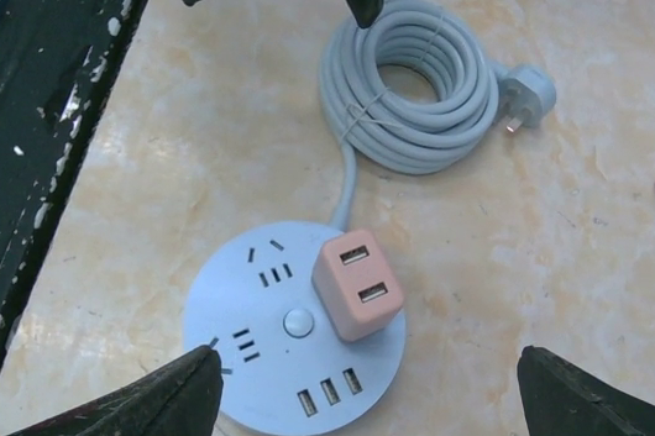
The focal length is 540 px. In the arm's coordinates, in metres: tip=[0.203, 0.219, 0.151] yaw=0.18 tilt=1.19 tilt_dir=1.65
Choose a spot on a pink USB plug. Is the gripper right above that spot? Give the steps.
Pink USB plug: at (355, 283)
Where the gripper would land: (320, 400)
Offset right in the picture ≈ 0.007 m
Offset up in the picture ≈ 0.043 m
Picture right, in the arm's axes = (cos(yaw), sin(yaw)) = (cos(0.18), sin(0.18)) = (0.984, 0.179)
Picture up, in the arm's axes = (-sin(yaw), cos(yaw)) = (-0.179, 0.984)
Move = offset right · picture right + offset up · picture up = 0.007 · (0.984, 0.179) + 0.043 · (-0.179, 0.984) = (-0.001, 0.044) m
Goal = tip + move = (0.203, 0.219) + (-0.001, 0.044) = (0.202, 0.263) m
Distance to move = √((-0.001)² + 0.044²) = 0.044 m
Lined up (within 0.02 m)? 0.044 ≥ 0.02, so no
